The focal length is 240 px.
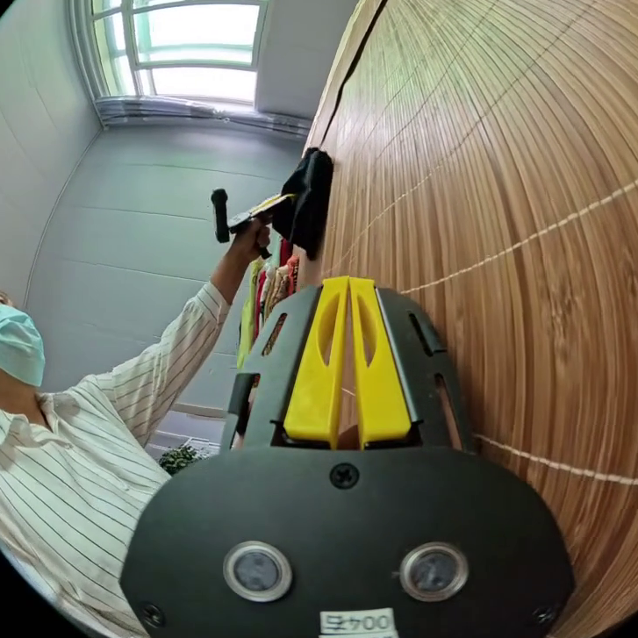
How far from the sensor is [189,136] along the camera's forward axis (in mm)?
2081

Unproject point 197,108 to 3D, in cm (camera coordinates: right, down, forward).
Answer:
(-140.8, -217.5, 184.6)

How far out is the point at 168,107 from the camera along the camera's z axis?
5.701 ft

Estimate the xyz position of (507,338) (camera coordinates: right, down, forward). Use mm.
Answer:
(68, 9, 72)

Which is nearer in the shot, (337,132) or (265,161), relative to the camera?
(337,132)

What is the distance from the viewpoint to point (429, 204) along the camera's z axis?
127 millimetres

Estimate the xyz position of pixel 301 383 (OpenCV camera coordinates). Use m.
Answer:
(-0.006, 0.020, 0.075)

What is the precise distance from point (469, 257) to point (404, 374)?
6.4 centimetres

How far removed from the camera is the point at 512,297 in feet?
0.233

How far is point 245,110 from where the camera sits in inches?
79.05

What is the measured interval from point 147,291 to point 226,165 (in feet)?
4.893

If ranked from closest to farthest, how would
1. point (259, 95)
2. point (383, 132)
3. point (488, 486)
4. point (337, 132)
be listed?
point (488, 486) → point (383, 132) → point (337, 132) → point (259, 95)

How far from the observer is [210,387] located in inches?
78.70

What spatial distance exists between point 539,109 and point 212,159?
9.565 ft

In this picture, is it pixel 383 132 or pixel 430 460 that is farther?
pixel 383 132

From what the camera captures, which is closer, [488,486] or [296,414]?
[488,486]

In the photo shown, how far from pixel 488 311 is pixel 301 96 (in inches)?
107.04

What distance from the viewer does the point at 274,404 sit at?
7.0 cm

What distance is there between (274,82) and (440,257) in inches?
105.81

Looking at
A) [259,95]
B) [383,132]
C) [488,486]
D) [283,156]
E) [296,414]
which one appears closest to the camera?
[488,486]

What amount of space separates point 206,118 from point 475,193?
314.4 centimetres

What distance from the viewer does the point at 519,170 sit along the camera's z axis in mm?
63

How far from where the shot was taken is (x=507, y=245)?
0.073 meters
